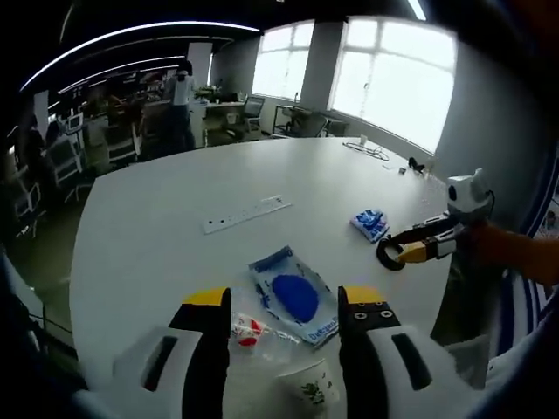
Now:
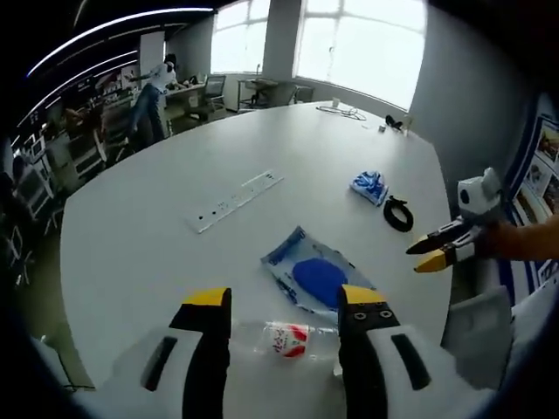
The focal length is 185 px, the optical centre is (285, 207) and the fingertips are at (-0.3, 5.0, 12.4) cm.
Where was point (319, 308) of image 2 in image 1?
[285, 317]
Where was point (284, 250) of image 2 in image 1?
[270, 263]
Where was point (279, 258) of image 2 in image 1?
[265, 268]
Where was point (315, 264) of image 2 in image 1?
[295, 280]
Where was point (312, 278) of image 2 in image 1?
[288, 291]
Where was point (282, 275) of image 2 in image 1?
[262, 282]
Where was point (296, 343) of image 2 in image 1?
[250, 334]
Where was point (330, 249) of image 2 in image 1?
[311, 270]
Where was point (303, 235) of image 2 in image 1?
[290, 253]
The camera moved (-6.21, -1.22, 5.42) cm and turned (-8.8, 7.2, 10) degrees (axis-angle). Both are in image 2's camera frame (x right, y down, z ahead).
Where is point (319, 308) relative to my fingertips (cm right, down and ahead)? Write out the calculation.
In image 1: (285, 317)
Lens distortion: large, but it mostly cancels out here
With the camera's turn undone = (285, 317) rotated by (8.8, -7.2, -10) degrees = (278, 282)
Shift in x = 278 − 319 = -41 px
Pixels from centre = 278 − 285 = -7 px
Depth = (focal length × move right − pixels from centre × move ahead) ÷ shift = (185 × (-6.21) − (-7) × 5.42) ÷ (-41) = (-1148.85 − (-37.94)) ÷ (-41) = -1110.91 ÷ (-41) = 27.1 cm
Right of the camera ≈ 5.7 cm
Down from the camera ≈ 16.9 cm
From the fingertips = (right, down, depth) − fingertips = (5.7, 16.9, 27.1) − (-0.3, 5.0, 12.4) = (6.0, 11.9, 14.7) cm
Between the fingers? no
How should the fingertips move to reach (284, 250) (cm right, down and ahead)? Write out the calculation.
In image 1: (270, 263)
Lens distortion: small
With the camera's turn undone = (270, 263) rotated by (8.8, -7.2, -10) degrees = (255, 238)
Shift in x = 255 − 284 = -29 px
Pixels from centre = 255 − 285 = -30 px
Depth = (focal length × move right − pixels from centre × move ahead) ÷ shift = (185 × (-6.21) − (-30) × 5.42) ÷ (-29) = (-1148.85 − (-162.6)) ÷ (-29) = -986.25 ÷ (-29) = 34.0 cm
Right of the camera ≈ -0.1 cm
Down from the camera ≈ 8.2 cm
From the fingertips = (right, down, depth) − fingertips = (-0.1, 8.2, 34.0) − (-0.3, 5.0, 12.4) = (0.2, 3.2, 21.6) cm
Between the fingers? no
